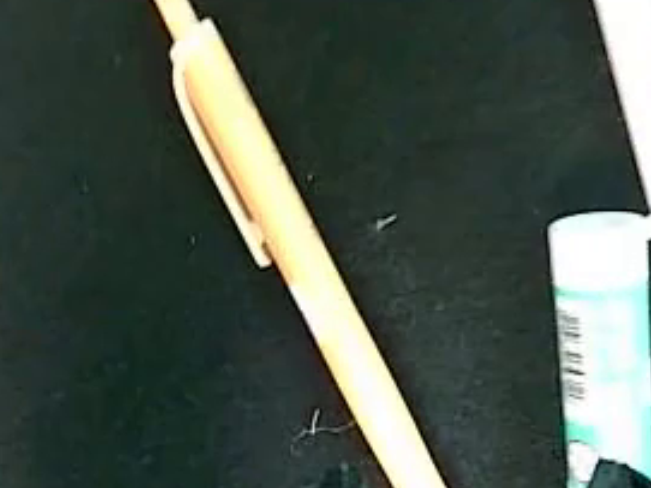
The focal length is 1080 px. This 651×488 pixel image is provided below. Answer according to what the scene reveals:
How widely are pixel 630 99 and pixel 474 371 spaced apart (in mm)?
70

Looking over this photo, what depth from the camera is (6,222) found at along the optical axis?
0.242 meters

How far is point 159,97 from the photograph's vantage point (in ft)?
0.783

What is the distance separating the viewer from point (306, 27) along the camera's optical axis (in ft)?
0.775

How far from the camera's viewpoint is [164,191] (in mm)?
242

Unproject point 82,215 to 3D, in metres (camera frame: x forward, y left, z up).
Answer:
(0.242, 0.052, 0.006)

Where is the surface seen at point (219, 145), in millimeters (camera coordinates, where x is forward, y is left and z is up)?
(236, 22, 21)

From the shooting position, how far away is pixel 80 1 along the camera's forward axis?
0.772 feet

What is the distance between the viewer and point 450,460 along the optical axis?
0.253 meters

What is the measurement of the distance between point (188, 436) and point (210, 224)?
49mm

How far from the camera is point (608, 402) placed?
0.756 ft

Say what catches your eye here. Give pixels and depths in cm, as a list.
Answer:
- small white-and-green tube (606, 385): 23.0 cm

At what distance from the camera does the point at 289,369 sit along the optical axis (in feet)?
0.814

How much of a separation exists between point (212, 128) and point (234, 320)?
0.043 metres

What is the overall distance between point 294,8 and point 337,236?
0.161 feet
